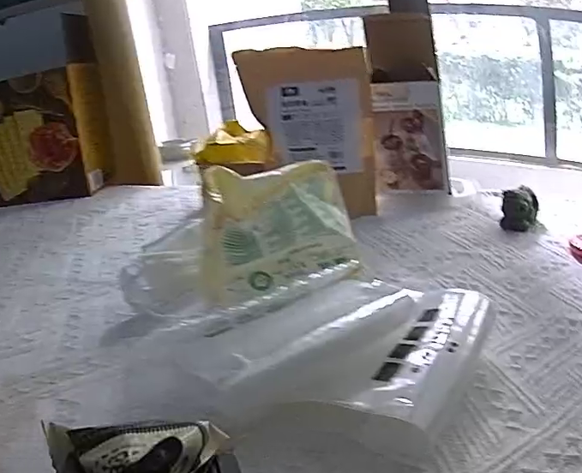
the depth at the surface at 478,410? Answer in a sentence.
Answer:
The distance between the camera and the surface at 478,410 comes out to 23.9 centimetres.
the depth at the surface at 246,459? Answer in a sentence.
Answer:
The distance between the camera and the surface at 246,459 comes out to 21.8 centimetres.
the depth at the black-and-white wrapper @ 141,467? Answer in a sentence.
Answer:
The distance between the camera and the black-and-white wrapper @ 141,467 comes out to 10.1 centimetres.
